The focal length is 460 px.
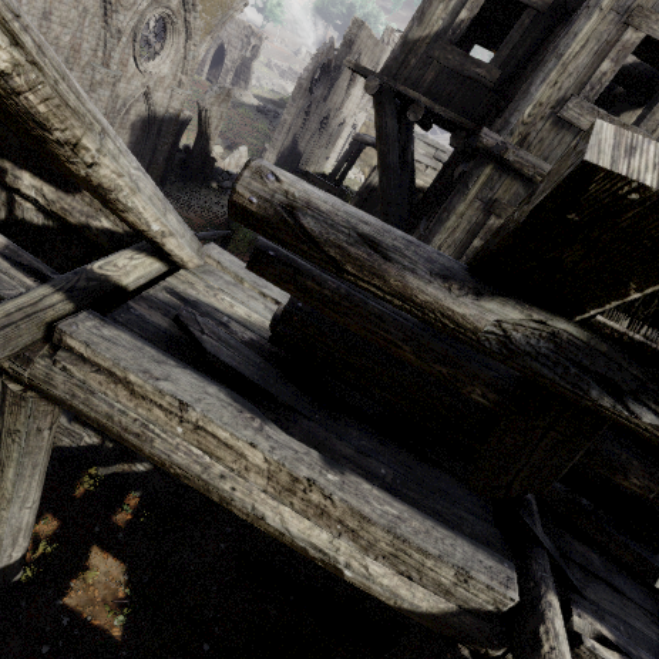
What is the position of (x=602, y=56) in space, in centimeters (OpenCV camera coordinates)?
(369, -369, 673)

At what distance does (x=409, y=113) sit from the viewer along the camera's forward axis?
9.02m

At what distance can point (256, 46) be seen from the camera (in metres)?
47.2

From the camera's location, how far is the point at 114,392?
12.0 feet

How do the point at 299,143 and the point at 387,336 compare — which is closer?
the point at 387,336

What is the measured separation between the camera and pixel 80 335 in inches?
140

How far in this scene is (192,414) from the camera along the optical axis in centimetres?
358

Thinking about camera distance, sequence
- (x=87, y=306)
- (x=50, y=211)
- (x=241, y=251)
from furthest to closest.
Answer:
(x=241, y=251)
(x=50, y=211)
(x=87, y=306)

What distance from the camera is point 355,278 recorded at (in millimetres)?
1571

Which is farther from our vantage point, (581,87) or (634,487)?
(581,87)

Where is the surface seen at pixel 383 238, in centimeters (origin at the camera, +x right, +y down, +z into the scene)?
(17, -29, 152)

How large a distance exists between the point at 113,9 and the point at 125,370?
14.5 meters

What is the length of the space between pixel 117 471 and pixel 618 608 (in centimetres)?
788

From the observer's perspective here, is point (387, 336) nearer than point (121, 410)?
Yes

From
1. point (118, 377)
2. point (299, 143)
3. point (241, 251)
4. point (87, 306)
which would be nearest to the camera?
point (118, 377)

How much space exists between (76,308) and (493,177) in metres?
6.23

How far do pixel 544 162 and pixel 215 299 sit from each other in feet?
17.4

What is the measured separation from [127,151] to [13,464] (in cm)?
349

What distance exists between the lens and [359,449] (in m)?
4.32

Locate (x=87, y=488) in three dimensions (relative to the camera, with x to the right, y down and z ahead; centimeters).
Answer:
(-451, 298, 801)

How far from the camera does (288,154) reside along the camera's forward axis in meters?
31.6

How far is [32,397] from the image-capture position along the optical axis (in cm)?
388

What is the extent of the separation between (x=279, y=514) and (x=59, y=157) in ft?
9.91
